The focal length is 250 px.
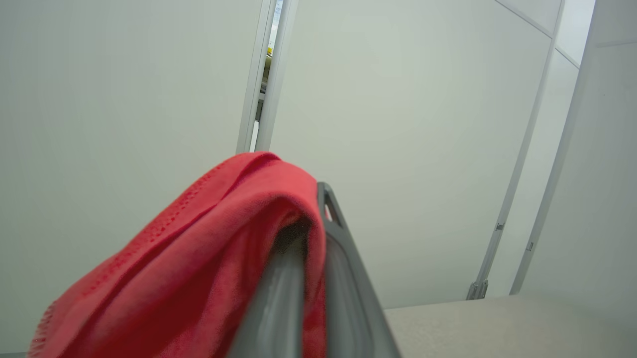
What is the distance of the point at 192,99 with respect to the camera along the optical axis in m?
0.53

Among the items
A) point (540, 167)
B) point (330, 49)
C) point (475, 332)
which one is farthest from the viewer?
point (540, 167)

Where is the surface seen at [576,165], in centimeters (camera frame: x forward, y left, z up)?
(86.3, -96.4, 4.5)

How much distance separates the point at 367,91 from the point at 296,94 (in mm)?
208

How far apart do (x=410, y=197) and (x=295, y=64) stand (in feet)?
1.85

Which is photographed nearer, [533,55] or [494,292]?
[533,55]

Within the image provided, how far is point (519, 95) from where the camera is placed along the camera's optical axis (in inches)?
36.86

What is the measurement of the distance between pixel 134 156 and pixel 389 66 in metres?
0.68

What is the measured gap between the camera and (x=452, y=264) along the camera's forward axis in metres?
1.03

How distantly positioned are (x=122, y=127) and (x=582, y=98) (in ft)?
4.68

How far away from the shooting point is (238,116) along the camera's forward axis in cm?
57.9

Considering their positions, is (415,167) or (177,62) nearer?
(177,62)

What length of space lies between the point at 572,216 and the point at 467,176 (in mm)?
397

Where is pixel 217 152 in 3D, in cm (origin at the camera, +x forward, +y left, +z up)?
(57.8, 23.6, 6.0)

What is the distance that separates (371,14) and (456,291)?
1.16 metres

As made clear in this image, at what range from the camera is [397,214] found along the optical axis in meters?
0.83

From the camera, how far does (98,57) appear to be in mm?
451

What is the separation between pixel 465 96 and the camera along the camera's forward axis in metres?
0.82

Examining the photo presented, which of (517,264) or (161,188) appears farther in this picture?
(517,264)

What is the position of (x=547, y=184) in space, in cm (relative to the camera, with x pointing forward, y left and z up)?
(95.1, -93.0, -2.8)

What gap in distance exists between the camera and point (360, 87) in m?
0.67

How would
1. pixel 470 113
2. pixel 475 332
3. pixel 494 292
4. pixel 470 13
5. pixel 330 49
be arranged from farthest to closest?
1. pixel 494 292
2. pixel 470 113
3. pixel 470 13
4. pixel 330 49
5. pixel 475 332

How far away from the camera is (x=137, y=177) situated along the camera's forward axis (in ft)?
1.72
